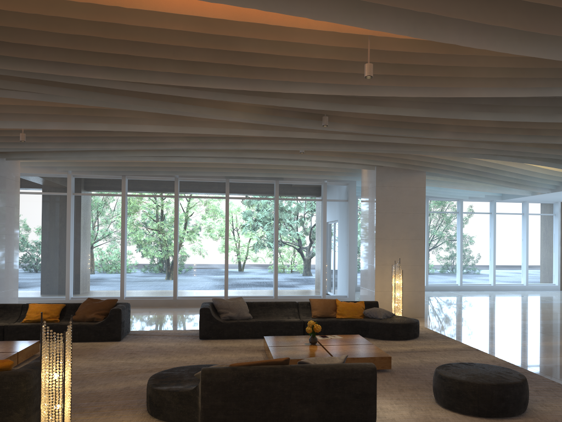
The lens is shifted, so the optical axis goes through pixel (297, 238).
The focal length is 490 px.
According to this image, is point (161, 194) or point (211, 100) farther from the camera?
point (161, 194)

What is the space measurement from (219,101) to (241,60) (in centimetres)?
150

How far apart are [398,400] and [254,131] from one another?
187 inches

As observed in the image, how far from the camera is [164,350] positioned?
7.76 meters

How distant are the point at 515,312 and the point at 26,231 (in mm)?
13064

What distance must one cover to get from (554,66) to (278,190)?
8903 mm

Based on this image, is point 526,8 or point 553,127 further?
point 553,127

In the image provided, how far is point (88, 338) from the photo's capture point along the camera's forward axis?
27.3 ft

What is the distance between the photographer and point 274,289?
13630 millimetres

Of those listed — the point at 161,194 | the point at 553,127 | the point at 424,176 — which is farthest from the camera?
the point at 161,194

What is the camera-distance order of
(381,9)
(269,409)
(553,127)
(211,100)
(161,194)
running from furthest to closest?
(161,194) > (553,127) > (211,100) > (269,409) > (381,9)

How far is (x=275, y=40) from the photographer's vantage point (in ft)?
16.4

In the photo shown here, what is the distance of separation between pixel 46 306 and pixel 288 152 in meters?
5.40

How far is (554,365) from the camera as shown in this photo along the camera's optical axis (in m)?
7.17

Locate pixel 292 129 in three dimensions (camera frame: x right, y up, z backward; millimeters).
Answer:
(-83, 1793, -8004)

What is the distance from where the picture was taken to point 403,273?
11.7m

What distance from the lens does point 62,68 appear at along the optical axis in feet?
16.9

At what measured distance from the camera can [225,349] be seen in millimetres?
7926

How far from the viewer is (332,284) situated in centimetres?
1411

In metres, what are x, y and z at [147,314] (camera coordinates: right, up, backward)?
(-3.61, -1.81, -11.71)

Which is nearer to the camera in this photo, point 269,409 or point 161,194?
point 269,409

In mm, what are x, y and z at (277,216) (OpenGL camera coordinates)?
(-558, 627, -13654)

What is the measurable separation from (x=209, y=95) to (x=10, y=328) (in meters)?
5.40
